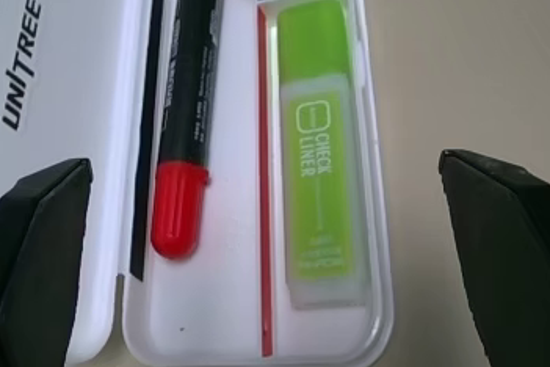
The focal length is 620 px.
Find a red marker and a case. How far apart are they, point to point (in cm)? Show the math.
Red marker: at (180, 173), depth ≈ 21.4 cm
Case: at (35, 24), depth ≈ 21.7 cm
Gap in the image plane ≈ 7.4 cm
Depth gap = 21.7 − 21.4 = 0.3 cm
Distance = √(gap in the image plane² + depth gap²) = √(7.4² + 0.3²) = 7.4 cm
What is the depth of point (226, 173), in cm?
22.1
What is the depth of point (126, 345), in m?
0.208
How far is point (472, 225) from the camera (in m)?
0.110
